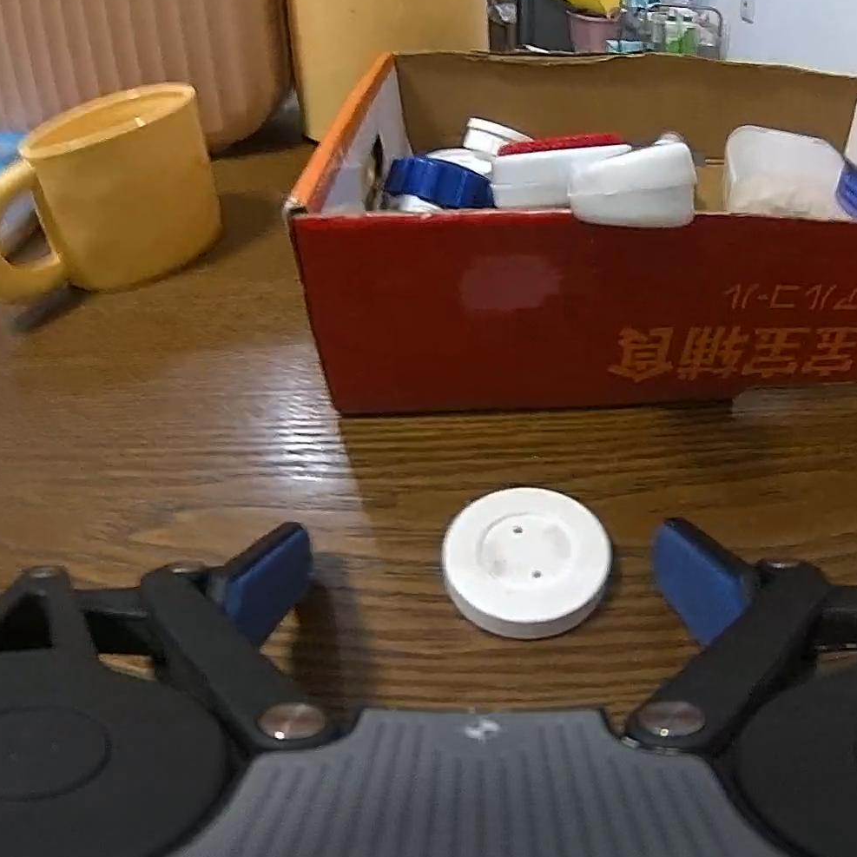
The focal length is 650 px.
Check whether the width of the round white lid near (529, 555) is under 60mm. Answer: yes
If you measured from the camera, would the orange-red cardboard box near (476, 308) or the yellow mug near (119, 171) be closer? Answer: It looks like the orange-red cardboard box is nearer.
